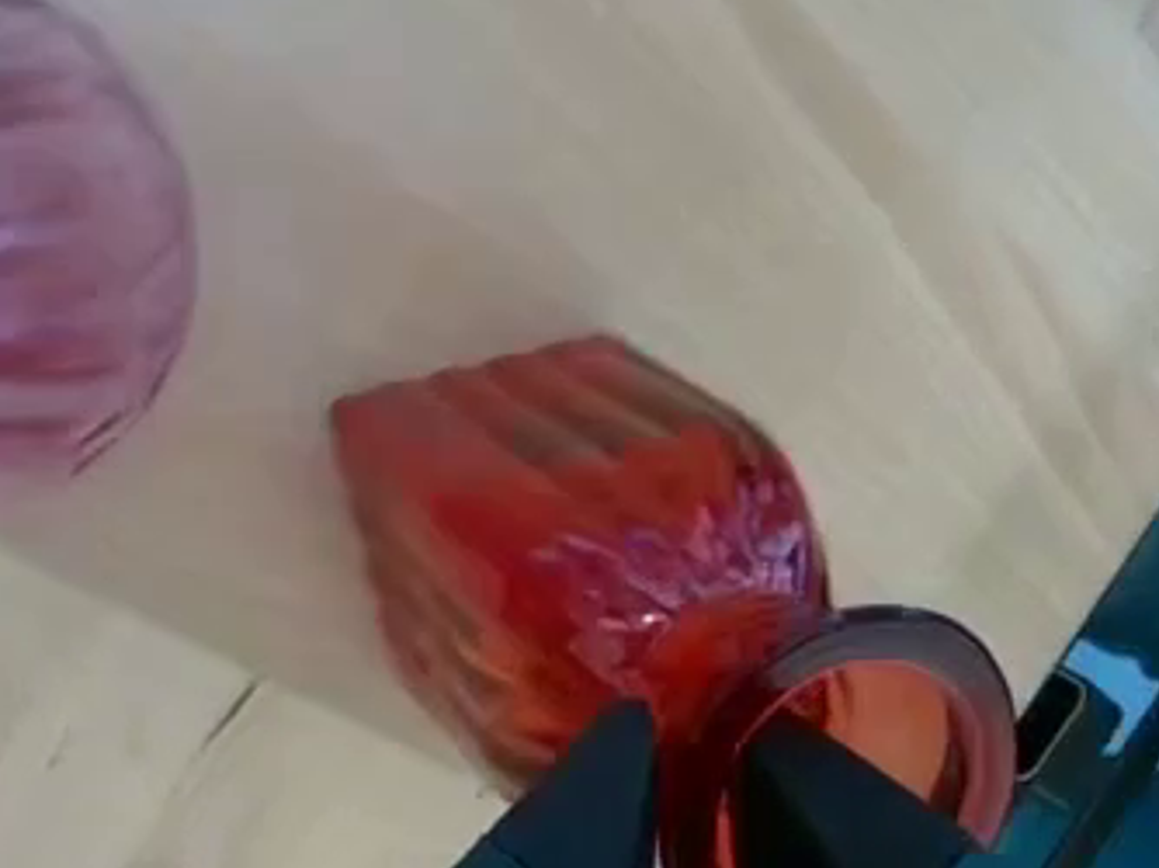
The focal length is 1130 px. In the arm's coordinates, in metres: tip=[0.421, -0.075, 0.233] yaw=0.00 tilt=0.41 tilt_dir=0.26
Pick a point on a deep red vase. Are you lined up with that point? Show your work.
Deep red vase: at (588, 553)
Spot straight below the gripper: (422, 529)
Gap right in the picture ~ -0.002 m
Gap up in the picture ~ 0.014 m (measured parallel to the ground, though from here the point appears below the landing spot)
Picture right, in the arm's axes = (cos(yaw), sin(yaw)) = (cos(0.00), sin(0.00)) = (1.000, 0.000)
Picture up, in the arm's axes = (-sin(yaw), cos(yaw)) = (0.000, 1.000)
Move = gap right * picture right + gap up * picture up = -0.002 * (1.000, 0.000) + 0.014 * (0.000, 1.000) = (-0.002, 0.014) m
Target = tip + move = (0.421, -0.075) + (-0.002, 0.014) = (0.419, -0.061) m
Distance to move = sqrt((-0.002)**2 + 0.014**2) = 0.014 m
Lined up (within 0.02 m)? 0.014 < 0.02, so yes
